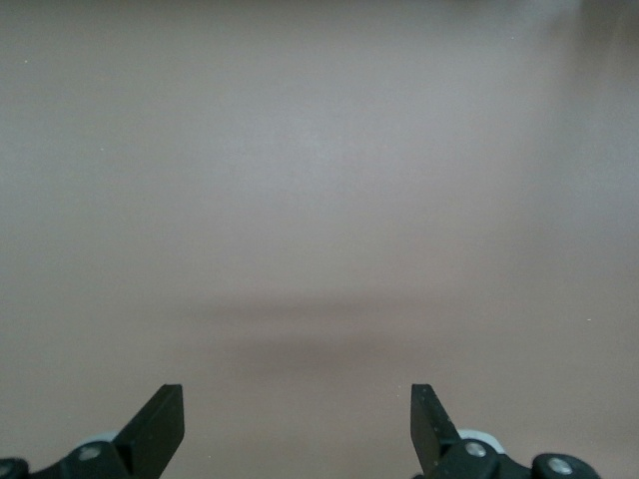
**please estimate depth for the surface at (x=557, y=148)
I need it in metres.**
0.602

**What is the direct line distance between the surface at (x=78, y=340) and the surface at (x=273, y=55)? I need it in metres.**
0.548

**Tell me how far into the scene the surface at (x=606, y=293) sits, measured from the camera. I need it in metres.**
0.631

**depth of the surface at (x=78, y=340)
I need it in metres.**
0.623

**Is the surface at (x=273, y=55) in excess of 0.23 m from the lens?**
Yes

